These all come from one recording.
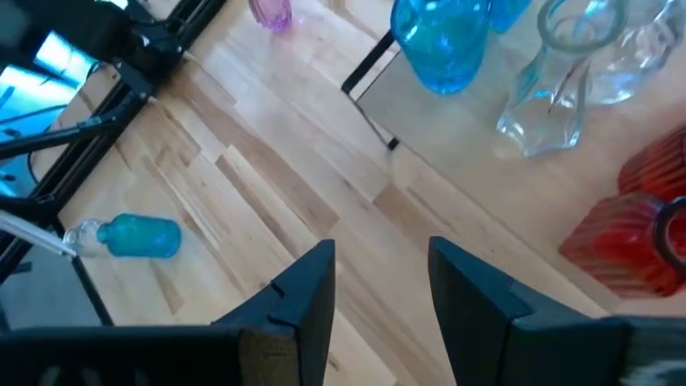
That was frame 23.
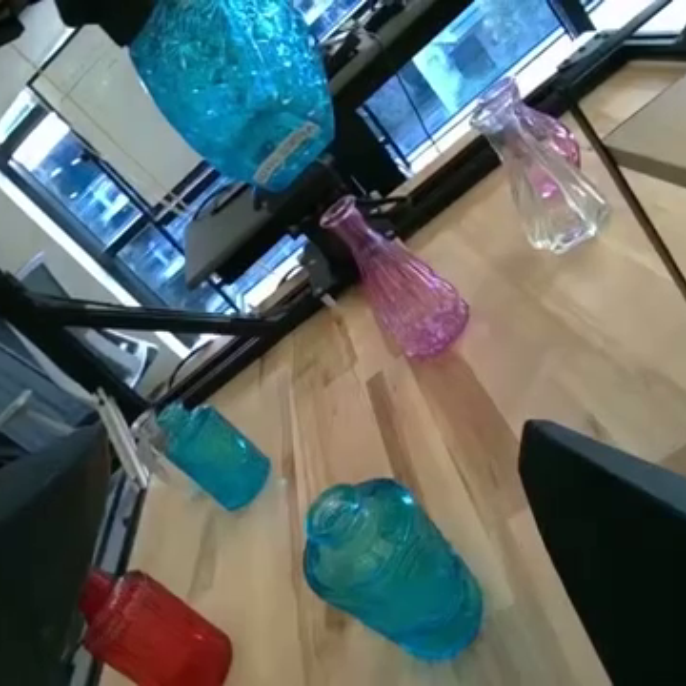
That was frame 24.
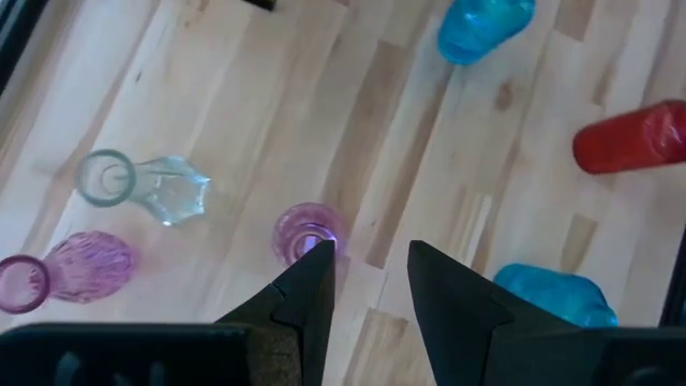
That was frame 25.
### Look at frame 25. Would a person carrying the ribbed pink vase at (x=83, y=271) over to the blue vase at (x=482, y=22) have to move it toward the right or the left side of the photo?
right

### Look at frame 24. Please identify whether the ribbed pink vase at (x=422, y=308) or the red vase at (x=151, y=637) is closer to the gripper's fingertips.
the red vase

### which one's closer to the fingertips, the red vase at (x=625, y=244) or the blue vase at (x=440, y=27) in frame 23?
the red vase

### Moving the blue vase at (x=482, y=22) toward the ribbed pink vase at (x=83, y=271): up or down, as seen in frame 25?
down

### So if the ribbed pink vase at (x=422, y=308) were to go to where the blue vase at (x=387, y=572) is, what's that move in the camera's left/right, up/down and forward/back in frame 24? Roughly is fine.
0.08m left; 0.14m down; 0.23m back

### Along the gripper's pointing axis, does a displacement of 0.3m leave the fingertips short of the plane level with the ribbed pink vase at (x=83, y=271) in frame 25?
nope

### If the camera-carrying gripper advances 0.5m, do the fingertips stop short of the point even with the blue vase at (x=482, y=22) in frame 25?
nope

